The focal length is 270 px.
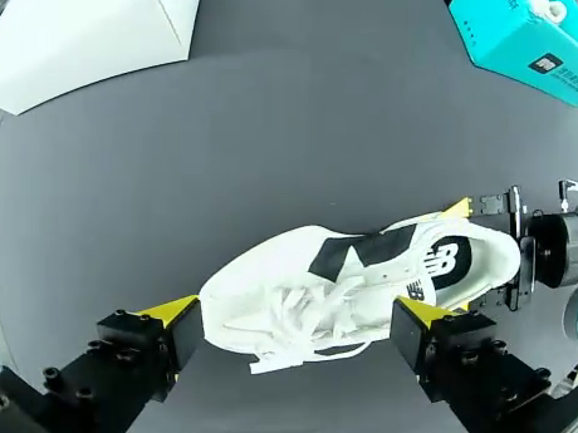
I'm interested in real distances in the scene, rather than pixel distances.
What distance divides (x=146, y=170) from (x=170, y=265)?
0.109 meters

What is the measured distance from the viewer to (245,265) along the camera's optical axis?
0.223 m

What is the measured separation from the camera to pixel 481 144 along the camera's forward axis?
0.914 ft

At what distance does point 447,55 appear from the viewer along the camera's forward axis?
28.0cm

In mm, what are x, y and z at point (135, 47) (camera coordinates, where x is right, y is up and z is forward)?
(-175, 185, 215)

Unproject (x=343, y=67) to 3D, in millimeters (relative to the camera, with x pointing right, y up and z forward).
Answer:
(64, 176, 274)

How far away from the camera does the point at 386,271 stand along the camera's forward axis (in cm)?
18.6

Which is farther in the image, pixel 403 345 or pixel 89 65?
pixel 89 65

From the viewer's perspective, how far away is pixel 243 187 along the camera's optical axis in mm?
267

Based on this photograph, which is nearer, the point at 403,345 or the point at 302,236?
the point at 403,345

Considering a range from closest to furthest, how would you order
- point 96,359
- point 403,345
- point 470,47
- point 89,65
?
1. point 96,359
2. point 403,345
3. point 89,65
4. point 470,47

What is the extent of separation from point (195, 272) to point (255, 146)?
14.8 centimetres

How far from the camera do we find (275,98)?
0.887ft

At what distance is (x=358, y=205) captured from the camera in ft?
0.889

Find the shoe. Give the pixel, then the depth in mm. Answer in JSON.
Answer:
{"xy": [338, 284], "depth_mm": 197}

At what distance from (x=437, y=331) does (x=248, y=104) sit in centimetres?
27.2

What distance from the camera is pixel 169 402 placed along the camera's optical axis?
0.259 meters

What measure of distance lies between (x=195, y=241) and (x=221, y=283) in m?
0.068
